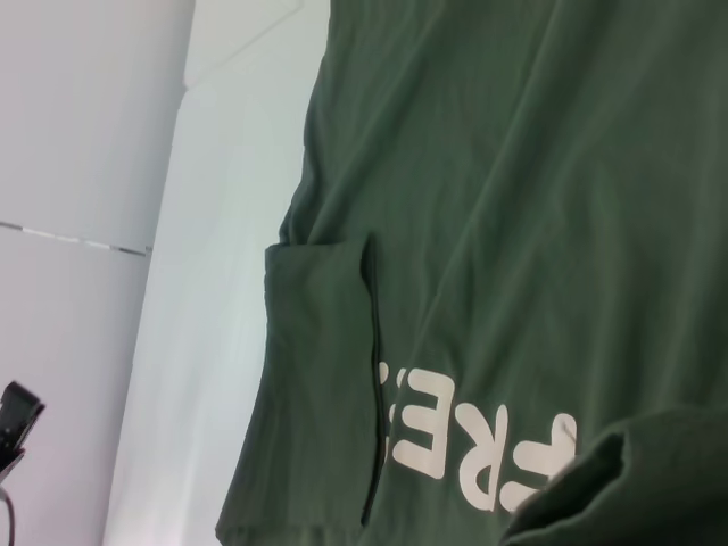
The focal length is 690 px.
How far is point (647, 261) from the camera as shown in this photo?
27.3 centimetres

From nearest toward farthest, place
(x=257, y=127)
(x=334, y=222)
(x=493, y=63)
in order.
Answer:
(x=493, y=63) < (x=334, y=222) < (x=257, y=127)

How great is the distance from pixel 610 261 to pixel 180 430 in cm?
50.2

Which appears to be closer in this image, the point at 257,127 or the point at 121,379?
the point at 257,127

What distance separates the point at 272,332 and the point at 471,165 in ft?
0.677

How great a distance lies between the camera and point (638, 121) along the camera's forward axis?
289 millimetres

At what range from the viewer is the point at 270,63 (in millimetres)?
659

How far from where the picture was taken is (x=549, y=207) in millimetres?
320

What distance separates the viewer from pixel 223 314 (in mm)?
635

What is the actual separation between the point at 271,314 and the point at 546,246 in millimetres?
244

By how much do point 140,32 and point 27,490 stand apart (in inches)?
22.99

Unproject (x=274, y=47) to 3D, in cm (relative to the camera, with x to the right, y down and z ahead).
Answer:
(-9.1, -21.6, 65.5)

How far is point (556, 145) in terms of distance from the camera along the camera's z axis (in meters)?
0.323

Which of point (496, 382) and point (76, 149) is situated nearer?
point (496, 382)

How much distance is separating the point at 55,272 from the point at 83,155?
5.96 inches

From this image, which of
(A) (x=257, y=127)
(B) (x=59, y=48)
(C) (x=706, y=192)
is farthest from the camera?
(B) (x=59, y=48)

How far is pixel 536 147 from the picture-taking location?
0.331 m

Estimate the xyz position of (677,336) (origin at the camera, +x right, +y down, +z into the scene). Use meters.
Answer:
(0.113, 0.022, 0.257)

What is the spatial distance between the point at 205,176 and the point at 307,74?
220 mm

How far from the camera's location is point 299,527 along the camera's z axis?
448 millimetres

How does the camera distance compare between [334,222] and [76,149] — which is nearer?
[334,222]

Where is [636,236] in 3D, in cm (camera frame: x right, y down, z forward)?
(10.7, -1.6, 28.0)

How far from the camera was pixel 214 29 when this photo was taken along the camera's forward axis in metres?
0.817
